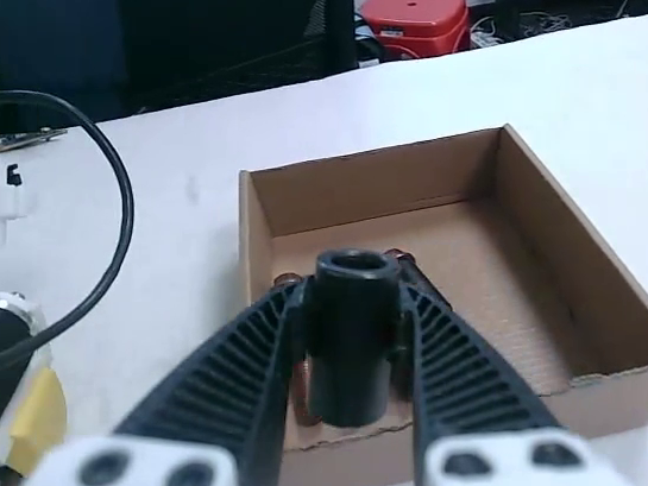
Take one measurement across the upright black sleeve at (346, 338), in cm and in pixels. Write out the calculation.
True span ≈ 2.2 cm
Edge pixels: (307, 336), (399, 341)
Apparent span = √((399 − 307)² + (341 − 336)²) = 92 px
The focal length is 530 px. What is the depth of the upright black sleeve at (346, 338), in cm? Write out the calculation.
Distance = focal length × true span / apparent span = 530 × 2.2 / 92 = 12.7 cm
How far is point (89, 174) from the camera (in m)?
0.45
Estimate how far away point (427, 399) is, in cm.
9.1
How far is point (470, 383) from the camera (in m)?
0.09
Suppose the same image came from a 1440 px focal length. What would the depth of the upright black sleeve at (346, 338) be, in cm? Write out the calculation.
Distance = focal length × true span / apparent span = 1440 × 2.2 / 92 = 34.4 cm
